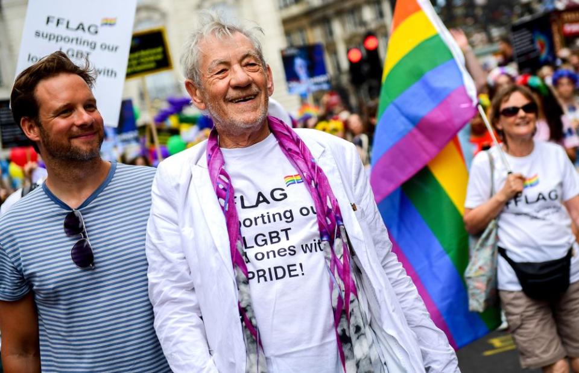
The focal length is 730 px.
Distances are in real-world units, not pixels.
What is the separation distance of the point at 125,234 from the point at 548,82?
24.9 feet

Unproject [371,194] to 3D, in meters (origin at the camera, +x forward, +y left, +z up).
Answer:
(2.59, -0.29, -0.03)

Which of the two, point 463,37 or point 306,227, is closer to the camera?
point 306,227

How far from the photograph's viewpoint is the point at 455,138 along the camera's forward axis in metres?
4.34

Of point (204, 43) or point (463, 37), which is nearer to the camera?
point (204, 43)

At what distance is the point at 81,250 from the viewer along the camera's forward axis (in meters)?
2.58

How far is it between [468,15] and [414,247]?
37811 millimetres

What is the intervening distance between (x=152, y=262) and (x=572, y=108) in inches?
274

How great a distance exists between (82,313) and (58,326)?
4.7 inches

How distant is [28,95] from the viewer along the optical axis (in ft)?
8.91

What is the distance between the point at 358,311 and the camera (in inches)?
93.3

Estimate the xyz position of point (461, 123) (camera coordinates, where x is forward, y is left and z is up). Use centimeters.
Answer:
(409, -96, 36)

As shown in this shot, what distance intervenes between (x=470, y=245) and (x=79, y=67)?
237 centimetres

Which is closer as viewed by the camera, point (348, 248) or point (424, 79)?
point (348, 248)

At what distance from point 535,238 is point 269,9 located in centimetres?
3737

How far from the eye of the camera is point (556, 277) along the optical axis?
3.79 metres

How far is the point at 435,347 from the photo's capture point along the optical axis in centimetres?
254

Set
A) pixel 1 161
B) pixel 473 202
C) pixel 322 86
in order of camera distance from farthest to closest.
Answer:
pixel 1 161 > pixel 322 86 > pixel 473 202

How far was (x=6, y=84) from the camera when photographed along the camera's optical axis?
4084 centimetres

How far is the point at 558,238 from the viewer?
385 cm

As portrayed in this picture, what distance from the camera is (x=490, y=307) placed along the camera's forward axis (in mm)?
4098

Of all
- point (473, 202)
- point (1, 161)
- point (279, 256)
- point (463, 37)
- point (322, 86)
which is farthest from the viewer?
point (1, 161)

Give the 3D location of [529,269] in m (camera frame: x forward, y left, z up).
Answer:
(3.81, -1.26, -0.44)
